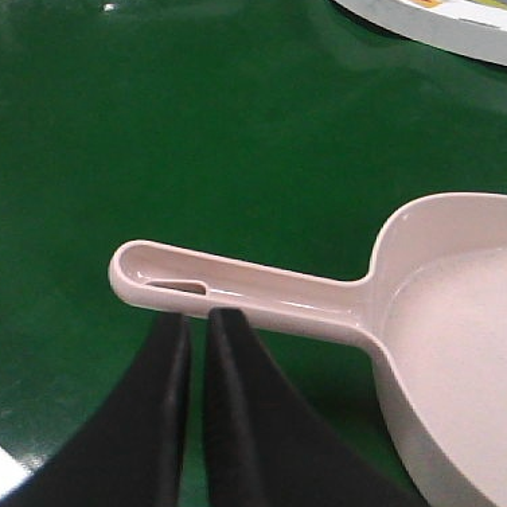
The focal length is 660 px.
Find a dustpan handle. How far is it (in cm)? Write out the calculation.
Location: (152, 275)
Edge pixels: (111, 267), (358, 312)
Size in the image = √((358 − 111)² + (312 − 267)²) = 251 px
Real size ≈ 11.6 cm
Distance from the camera = focal length × real size / size in the image = 660 × 11.6 / 251 = 30.5 cm
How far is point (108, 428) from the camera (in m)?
0.078
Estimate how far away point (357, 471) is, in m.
0.070
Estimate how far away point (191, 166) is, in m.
0.487
